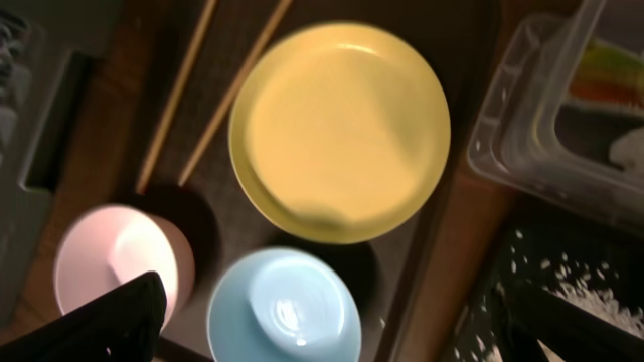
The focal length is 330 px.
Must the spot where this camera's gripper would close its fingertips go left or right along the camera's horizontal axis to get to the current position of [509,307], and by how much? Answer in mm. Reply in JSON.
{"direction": "right", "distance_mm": 50}

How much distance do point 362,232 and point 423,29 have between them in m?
0.184

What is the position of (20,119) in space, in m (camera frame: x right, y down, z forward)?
(-0.270, -0.055, 0.293)

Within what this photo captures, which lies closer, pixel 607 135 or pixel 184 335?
pixel 607 135

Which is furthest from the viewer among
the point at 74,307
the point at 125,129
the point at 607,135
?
the point at 125,129

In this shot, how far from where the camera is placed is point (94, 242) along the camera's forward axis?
293mm

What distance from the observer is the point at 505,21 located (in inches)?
10.66

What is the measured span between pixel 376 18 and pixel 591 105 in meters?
0.184

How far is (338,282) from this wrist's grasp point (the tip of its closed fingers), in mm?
151

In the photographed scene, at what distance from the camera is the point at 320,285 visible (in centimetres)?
27.7

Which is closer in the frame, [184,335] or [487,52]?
[487,52]

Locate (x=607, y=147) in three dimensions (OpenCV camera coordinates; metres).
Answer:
(0.219, -0.024, 0.245)

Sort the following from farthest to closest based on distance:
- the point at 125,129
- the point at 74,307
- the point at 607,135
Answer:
the point at 125,129
the point at 74,307
the point at 607,135

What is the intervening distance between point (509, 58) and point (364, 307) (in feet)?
0.785

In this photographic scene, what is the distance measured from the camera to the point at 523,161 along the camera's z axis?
255mm

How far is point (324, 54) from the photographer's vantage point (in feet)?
0.957

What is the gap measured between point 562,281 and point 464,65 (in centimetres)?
18.8

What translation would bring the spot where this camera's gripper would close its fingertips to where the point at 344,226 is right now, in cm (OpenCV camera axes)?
(2.2, 0.6, 18.7)

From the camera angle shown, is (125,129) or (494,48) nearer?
(494,48)

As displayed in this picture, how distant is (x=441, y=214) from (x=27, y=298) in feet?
1.410

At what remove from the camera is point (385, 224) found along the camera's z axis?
0.892 ft

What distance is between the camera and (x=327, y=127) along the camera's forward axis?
29.2 cm

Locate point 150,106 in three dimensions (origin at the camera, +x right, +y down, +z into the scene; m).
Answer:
(-0.171, -0.074, 0.329)

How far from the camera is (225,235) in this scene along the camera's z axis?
305 millimetres

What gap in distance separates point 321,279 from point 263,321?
0.068 meters

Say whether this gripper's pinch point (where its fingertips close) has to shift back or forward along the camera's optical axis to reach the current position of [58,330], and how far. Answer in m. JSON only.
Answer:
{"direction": "back", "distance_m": 0.033}

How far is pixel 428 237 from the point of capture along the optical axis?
27.2cm
